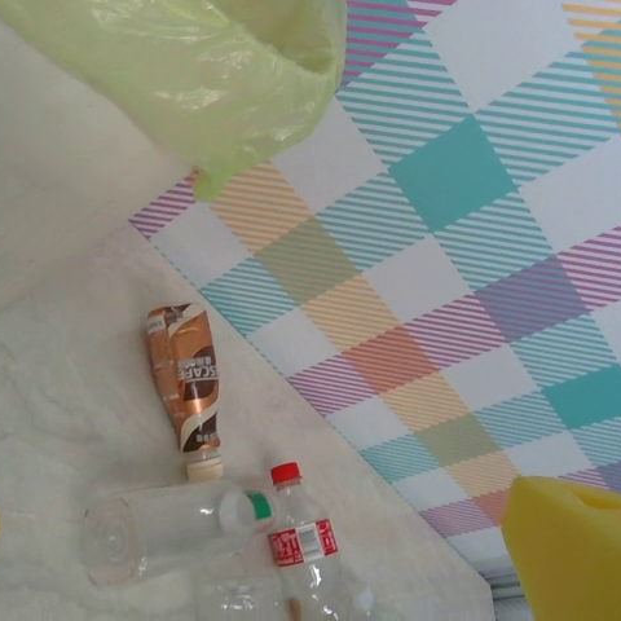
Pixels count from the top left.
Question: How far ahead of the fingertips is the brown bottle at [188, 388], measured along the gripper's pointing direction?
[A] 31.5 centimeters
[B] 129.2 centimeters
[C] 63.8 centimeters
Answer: A

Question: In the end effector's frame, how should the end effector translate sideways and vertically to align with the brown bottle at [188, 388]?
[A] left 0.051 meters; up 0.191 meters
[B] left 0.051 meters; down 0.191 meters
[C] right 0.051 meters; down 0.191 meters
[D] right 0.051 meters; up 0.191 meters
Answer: B

